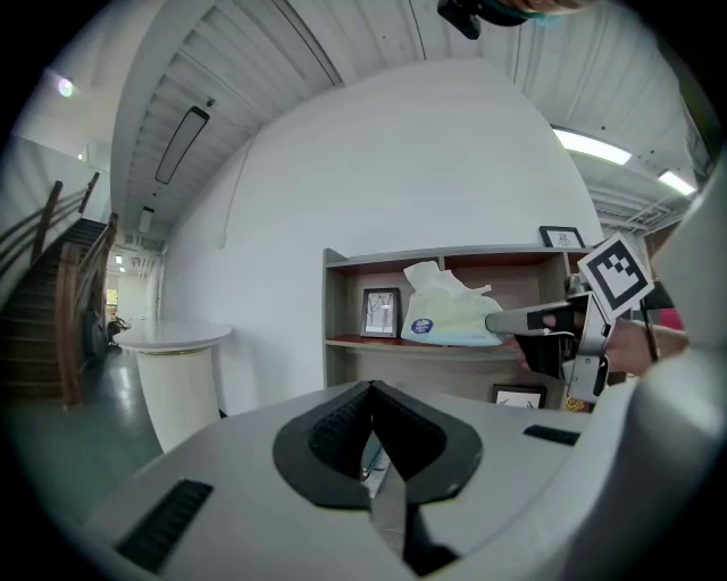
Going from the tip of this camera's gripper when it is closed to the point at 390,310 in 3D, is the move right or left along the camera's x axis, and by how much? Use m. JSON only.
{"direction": "right", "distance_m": 0.065}

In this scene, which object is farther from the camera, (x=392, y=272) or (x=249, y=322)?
(x=249, y=322)

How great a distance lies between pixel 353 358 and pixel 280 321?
0.38 meters

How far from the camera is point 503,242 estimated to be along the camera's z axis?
0.41m

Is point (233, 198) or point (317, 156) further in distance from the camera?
point (233, 198)

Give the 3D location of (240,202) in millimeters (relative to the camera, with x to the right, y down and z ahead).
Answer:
(-889, -645, 977)

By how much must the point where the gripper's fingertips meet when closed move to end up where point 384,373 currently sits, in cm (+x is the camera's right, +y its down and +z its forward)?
(5.2, 20.2, 40.0)

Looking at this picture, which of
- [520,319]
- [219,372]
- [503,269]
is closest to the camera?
[520,319]

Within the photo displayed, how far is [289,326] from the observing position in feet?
2.22

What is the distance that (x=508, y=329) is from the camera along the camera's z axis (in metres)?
0.16

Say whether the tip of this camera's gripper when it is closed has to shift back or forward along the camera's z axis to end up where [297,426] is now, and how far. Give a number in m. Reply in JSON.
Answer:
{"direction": "back", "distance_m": 0.055}

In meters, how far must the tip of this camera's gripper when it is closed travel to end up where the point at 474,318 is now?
0.15

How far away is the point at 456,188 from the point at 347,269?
0.45 m

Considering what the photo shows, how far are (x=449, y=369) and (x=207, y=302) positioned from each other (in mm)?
1554

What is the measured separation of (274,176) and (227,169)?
106.4 centimetres

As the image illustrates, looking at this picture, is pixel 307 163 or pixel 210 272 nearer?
pixel 307 163

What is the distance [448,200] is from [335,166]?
52.8cm

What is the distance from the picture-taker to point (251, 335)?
0.78 meters

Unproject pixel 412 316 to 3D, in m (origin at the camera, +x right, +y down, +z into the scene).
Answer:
(0.058, 0.028, 0.205)

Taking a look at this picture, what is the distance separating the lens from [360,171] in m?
0.62

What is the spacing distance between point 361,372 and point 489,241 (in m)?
0.57

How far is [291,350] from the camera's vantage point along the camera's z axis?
0.66m

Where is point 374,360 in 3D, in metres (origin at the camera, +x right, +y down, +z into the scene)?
(0.028, 0.215, 0.525)

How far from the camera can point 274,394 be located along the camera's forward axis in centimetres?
68.7

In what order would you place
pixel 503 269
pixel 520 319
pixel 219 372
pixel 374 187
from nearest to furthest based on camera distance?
1. pixel 520 319
2. pixel 503 269
3. pixel 374 187
4. pixel 219 372

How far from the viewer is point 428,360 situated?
464mm

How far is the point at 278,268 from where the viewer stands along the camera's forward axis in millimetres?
734
